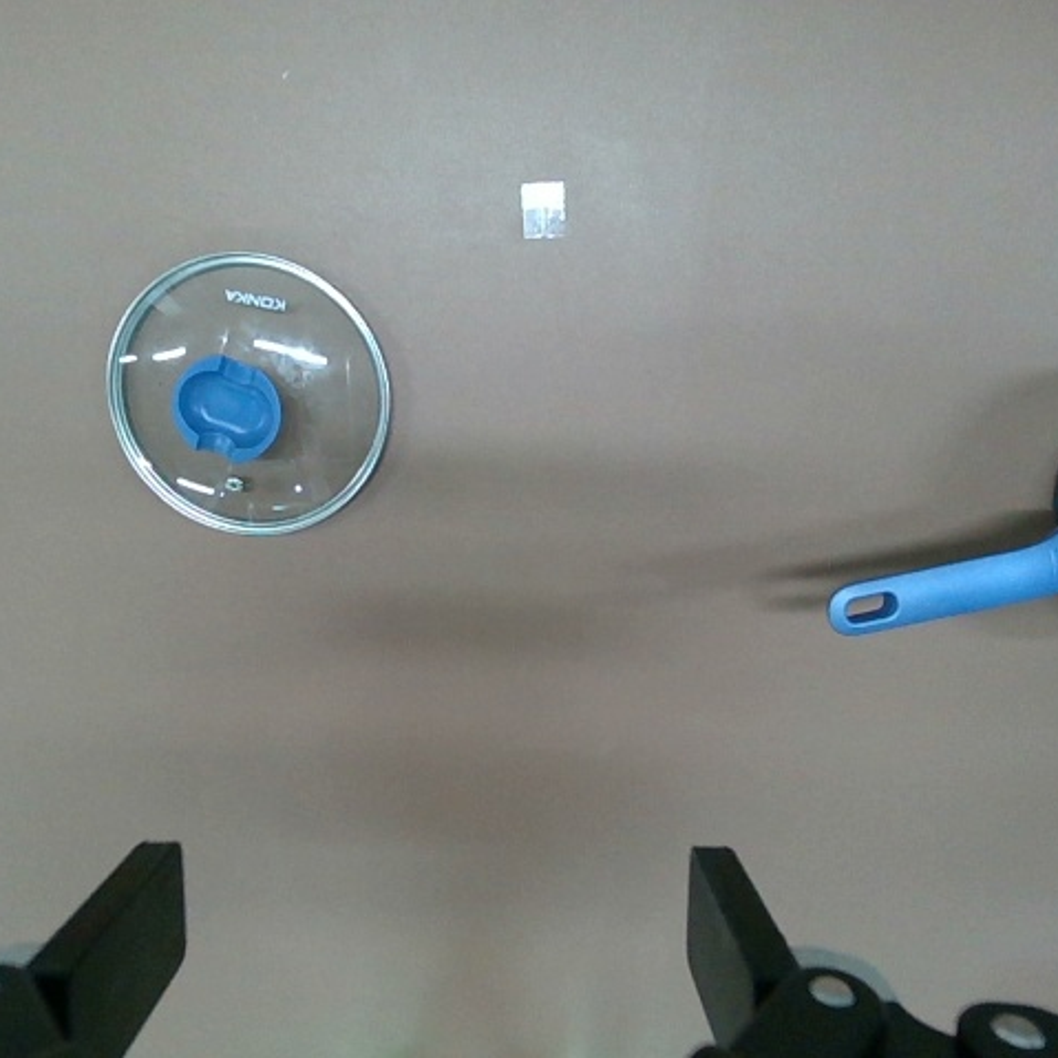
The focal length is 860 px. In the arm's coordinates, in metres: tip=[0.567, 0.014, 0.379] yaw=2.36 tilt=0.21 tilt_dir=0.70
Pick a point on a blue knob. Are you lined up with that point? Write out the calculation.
Blue knob: pixel (226, 396)
Spot straight below the gripper: (490, 453)
Error right in the picture ≈ -0.151 m
Error up in the picture ≈ 0.042 m
Picture right, in the arm's axes = (cos(yaw), sin(yaw)) = (cos(2.36), sin(2.36)) = (-0.710, 0.704)
Picture up, in the arm's axes = (-sin(yaw), cos(yaw)) = (-0.704, -0.710)
Move = error right × picture right + error up × picture up = -0.151 × (-0.710, 0.704) + 0.042 × (-0.704, -0.710) = (0.078, -0.136) m
Goal = tip + move = (0.567, 0.014) + (0.078, -0.136) = (0.645, -0.122) m
Distance to move = √(0.078² + (-0.136)²) = 0.157 m
Lined up (within 0.02 m)? 0.157 ≥ 0.02, so no
